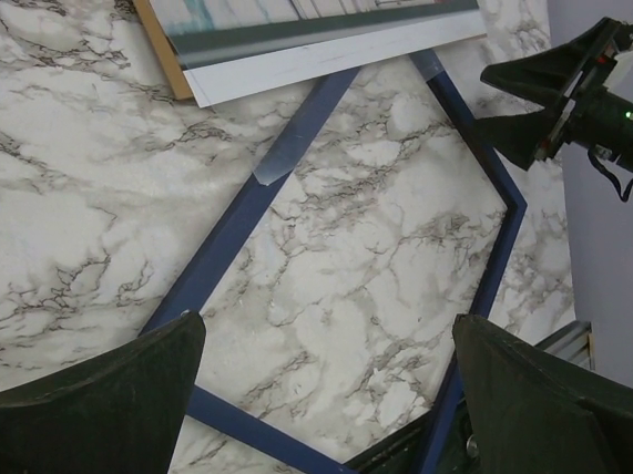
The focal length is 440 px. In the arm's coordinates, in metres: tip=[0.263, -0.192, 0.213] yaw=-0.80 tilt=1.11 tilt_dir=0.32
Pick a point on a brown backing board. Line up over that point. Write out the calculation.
Brown backing board: pixel (164, 50)
Where the gripper would land: (149, 312)
Gap right in the image ≈ -0.003 m
Gap up in the image ≈ 0.177 m
Image right, in the arm's axes = (cos(yaw), sin(yaw)) = (cos(-0.80), sin(-0.80)) = (0.697, -0.717)
Image up, in the arm's axes = (-sin(yaw), cos(yaw)) = (0.717, 0.697)
Move = gap right × image right + gap up × image up = -0.003 × (0.697, -0.717) + 0.177 × (0.717, 0.697) = (0.125, 0.126) m
Target = tip + move = (0.263, -0.192) + (0.125, 0.126) = (0.388, -0.066) m
Distance to move = √(0.125² + 0.126²) = 0.177 m
Lined up before moving (within 0.02 m)? 0.177 ≥ 0.02, so no
